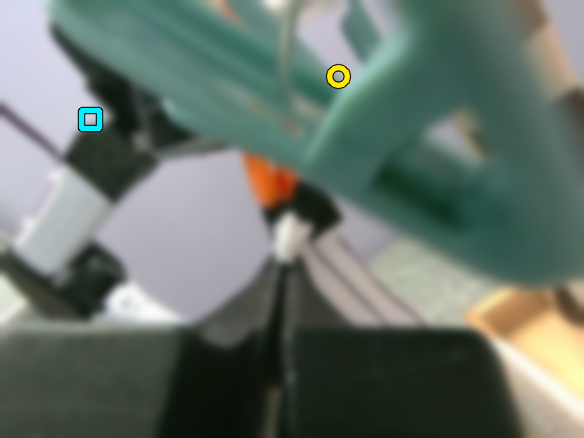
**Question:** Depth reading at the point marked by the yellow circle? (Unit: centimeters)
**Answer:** 68.3 centimetres

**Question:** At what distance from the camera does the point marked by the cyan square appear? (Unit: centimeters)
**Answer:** 64.3 centimetres

